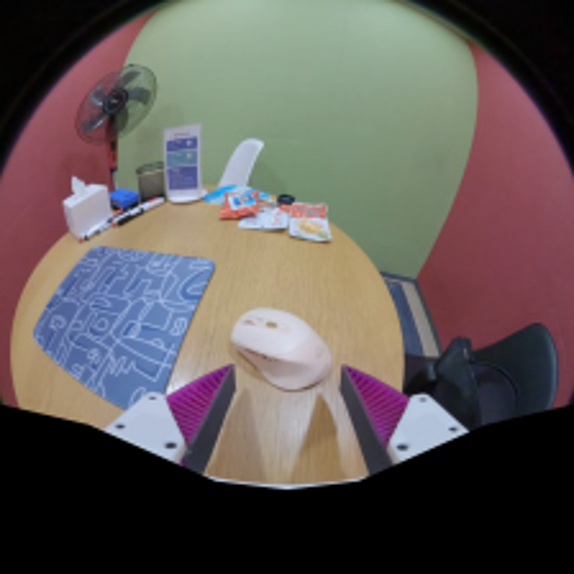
- Hey, which is nearer the camera, the grey patterned mat at (129, 313) or the mouse at (283, 349)? Tell me briefly.
- That's the mouse.
- Across, is the mouse at (283, 349) bigger than 0.1 m? (yes/no)
- No
- What is the direct line distance between the round wooden table at (180, 219) and the mouse at (283, 349), in metres? Tell me briefly.
- That's roughly 0.384 m.
